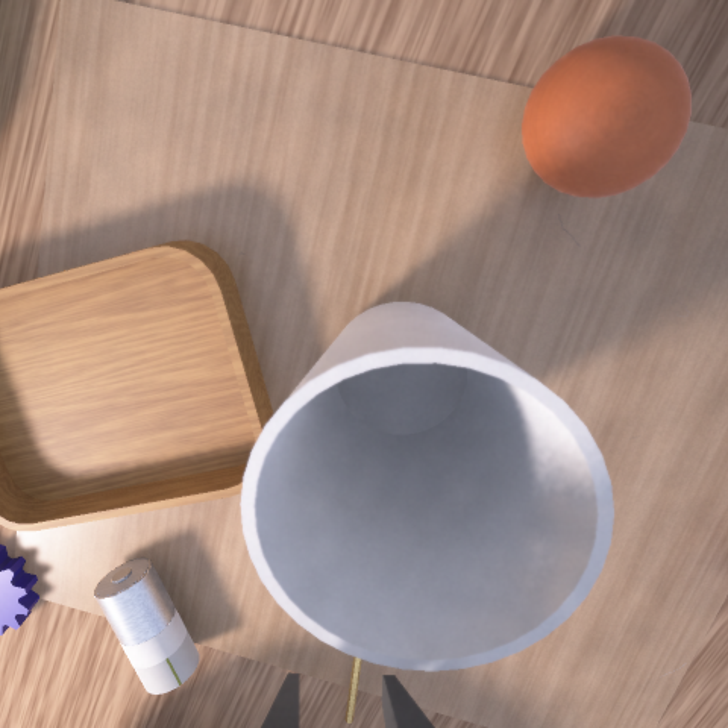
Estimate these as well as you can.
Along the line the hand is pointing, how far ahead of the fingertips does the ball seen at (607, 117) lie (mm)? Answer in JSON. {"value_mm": 20}
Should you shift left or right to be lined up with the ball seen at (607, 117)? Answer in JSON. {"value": "right"}
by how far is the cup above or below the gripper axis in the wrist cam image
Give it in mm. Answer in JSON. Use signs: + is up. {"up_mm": 35}
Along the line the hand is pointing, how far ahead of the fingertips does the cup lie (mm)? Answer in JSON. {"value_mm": 43}
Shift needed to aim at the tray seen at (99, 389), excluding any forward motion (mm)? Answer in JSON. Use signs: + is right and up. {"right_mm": -91, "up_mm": 61}
